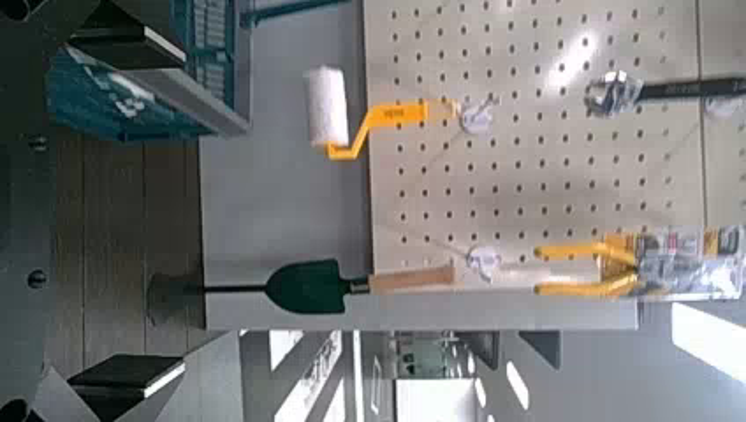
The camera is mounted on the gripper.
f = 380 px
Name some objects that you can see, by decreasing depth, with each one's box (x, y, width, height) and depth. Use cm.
- paint roller: [306, 67, 153, 93], 39.3 cm
- yellow handled pliers: [535, 243, 107, 54], 37.8 cm
- teal plastic basket: [48, 0, 188, 142], 30.8 cm

